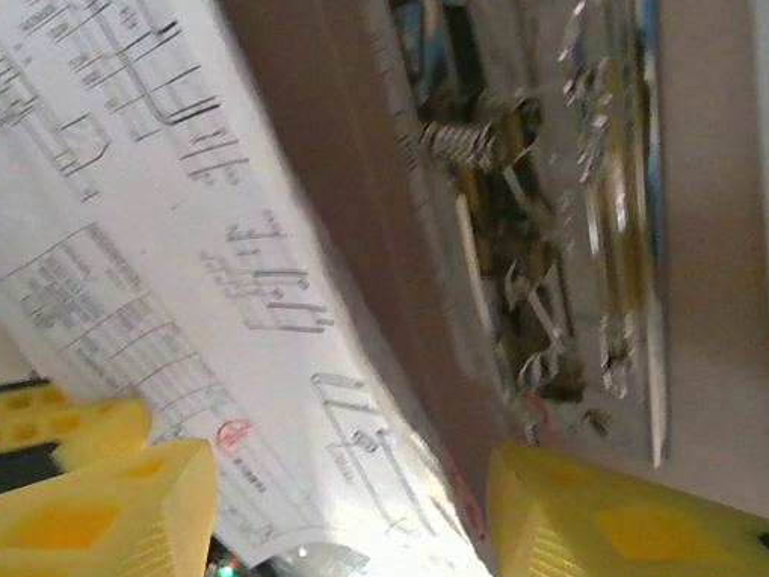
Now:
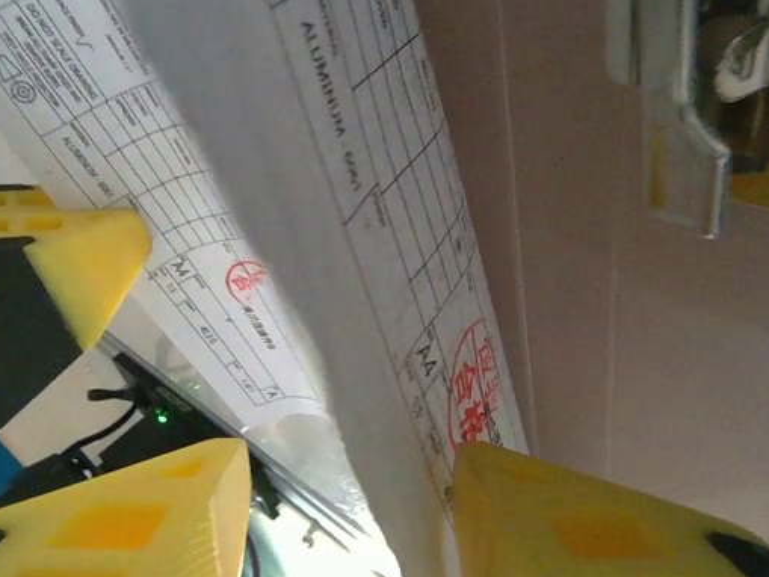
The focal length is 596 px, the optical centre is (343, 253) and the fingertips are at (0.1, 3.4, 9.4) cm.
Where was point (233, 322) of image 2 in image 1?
[226, 474]
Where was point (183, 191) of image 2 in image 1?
[175, 373]
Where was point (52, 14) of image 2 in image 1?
[64, 262]
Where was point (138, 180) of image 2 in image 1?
[137, 371]
